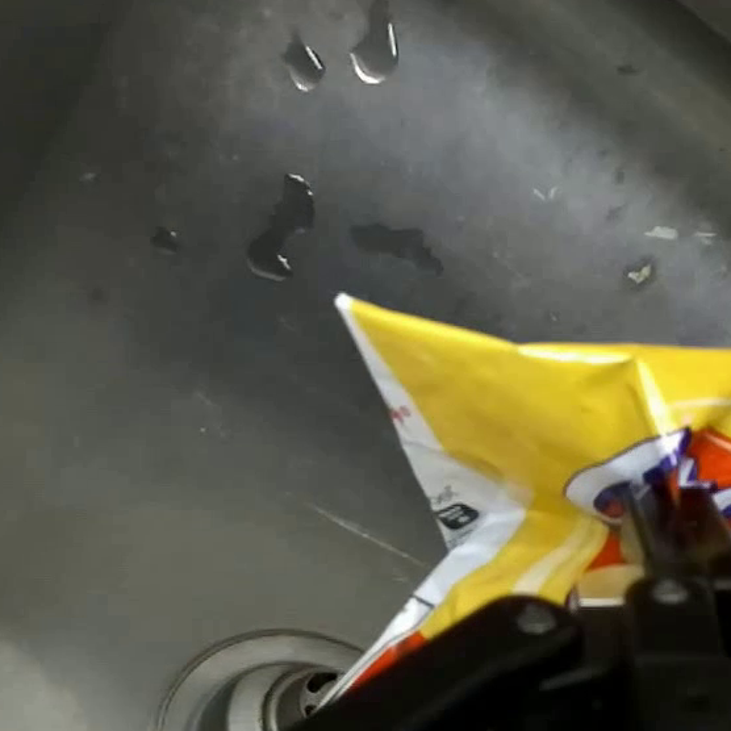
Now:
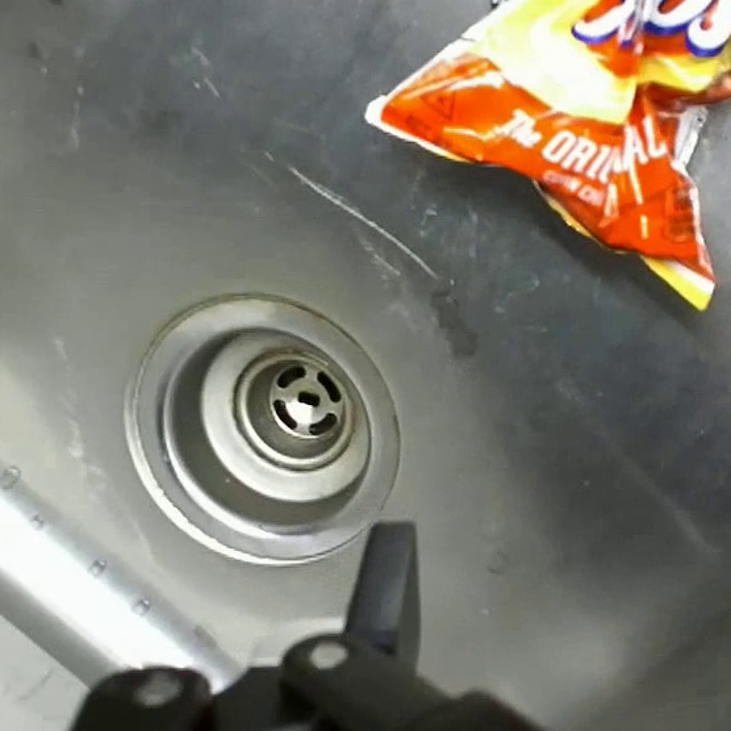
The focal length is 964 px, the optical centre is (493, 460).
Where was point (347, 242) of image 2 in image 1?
[375, 572]
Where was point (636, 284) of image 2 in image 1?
hidden
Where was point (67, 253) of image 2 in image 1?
[69, 608]
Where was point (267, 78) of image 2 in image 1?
[272, 419]
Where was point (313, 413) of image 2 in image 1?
out of view
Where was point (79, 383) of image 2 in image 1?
out of view
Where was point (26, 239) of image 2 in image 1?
[24, 599]
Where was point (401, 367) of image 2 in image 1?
hidden
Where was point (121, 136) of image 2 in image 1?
[119, 488]
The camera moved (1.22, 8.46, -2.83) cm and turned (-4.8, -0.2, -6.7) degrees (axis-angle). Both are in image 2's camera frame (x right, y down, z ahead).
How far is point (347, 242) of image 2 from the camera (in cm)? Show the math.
Match in image 1: (375, 572)
Lens distortion: small
Without the rotation = (375, 572) rotated by (4.8, 0.2, 6.7) degrees = (372, 477)
Parallax in y = 477 - 242 = 235 px
Pixels from centre = 477 - 460 = 17 px
Depth = (focal length * move down - pixels from centre * move ahead) / parallax = (964 * 8.46 - 17 * (-2.83)) / 235 = (8155.44 - (-48.11)) / 235 = 8203.55 / 235 = 34.9 cm
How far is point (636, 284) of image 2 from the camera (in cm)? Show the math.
Match in image 1: hidden, so can't triangulate
Depth ~ 33.3 cm
